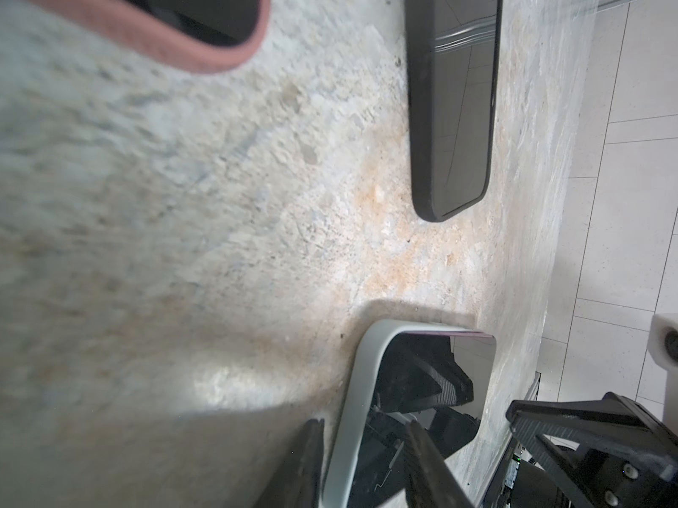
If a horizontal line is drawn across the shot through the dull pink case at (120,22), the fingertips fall below it.
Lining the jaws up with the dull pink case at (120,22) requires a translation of 1 in left and 4 in up.
